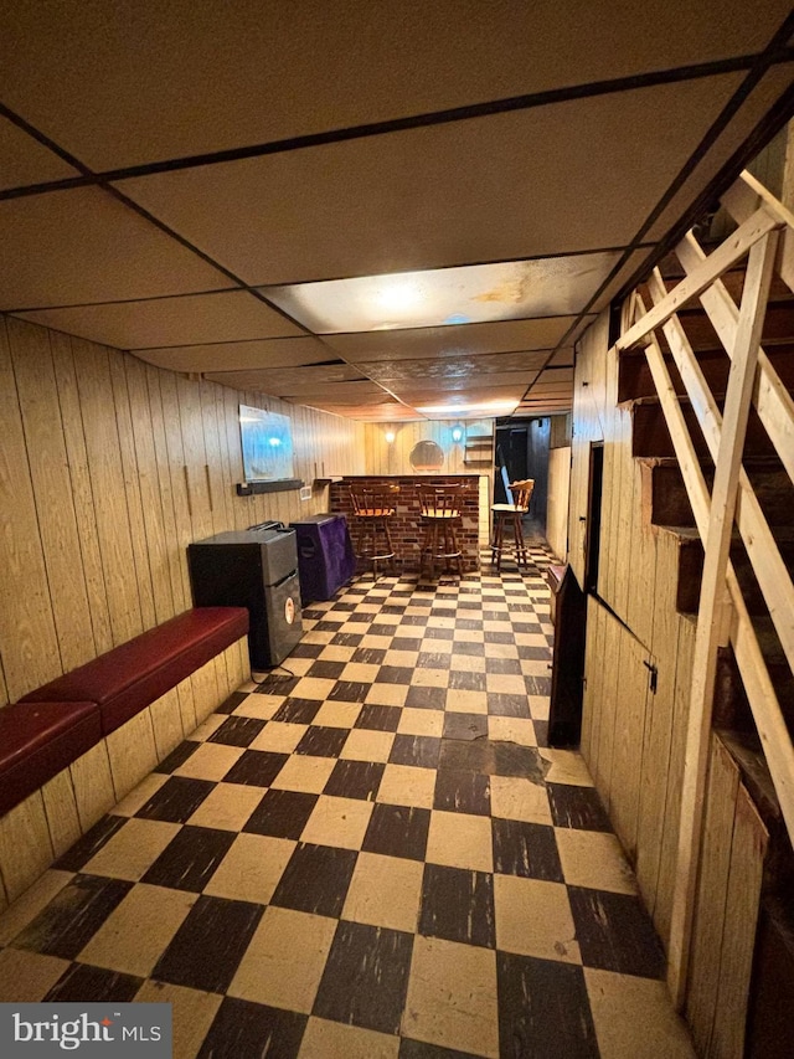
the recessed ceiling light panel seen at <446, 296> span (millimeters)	1152
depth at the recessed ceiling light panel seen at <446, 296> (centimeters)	168
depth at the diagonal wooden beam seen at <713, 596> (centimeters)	110
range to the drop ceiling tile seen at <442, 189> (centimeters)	112
